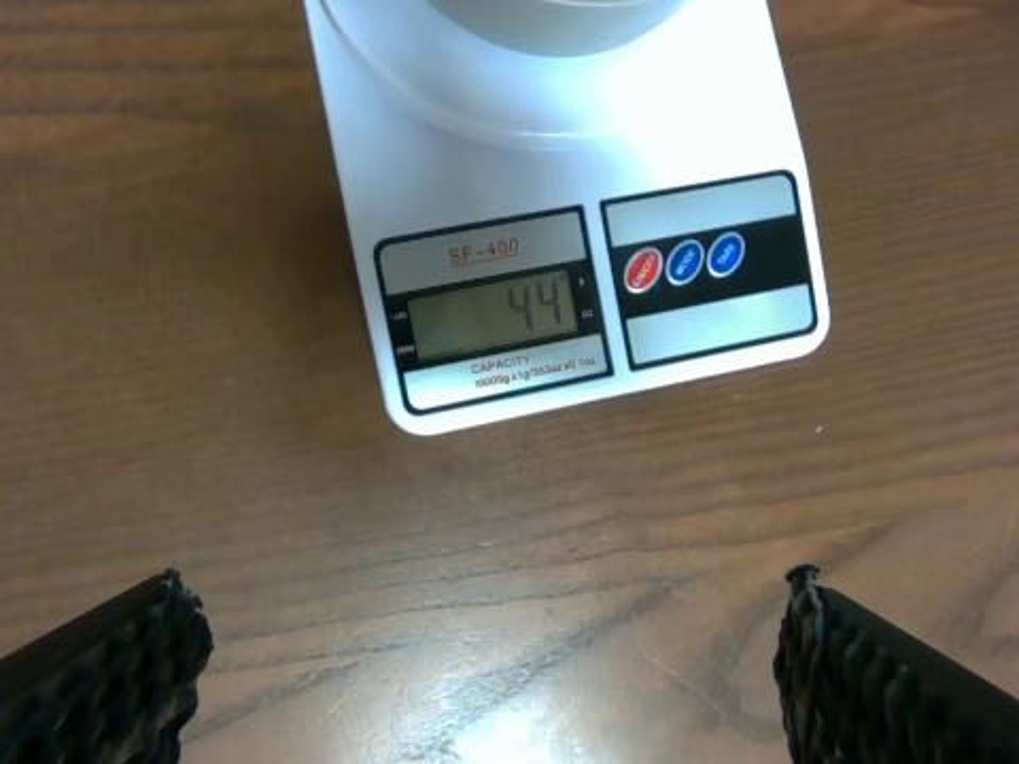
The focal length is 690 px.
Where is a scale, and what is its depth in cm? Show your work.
Position in the image: (557, 404)
Opposite edges: (349, 222), (799, 133)
Apparent size = sqrt((799 - 349)^2 + (222 - 133)^2) = 459 px
Physical size: about 15.1 cm
Depth = focal length * physical size / apparent size = 690 * 15.1 / 459 = 22.7 cm
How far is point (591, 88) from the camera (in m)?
0.209
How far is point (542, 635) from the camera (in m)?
0.228
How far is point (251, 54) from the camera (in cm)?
23.3
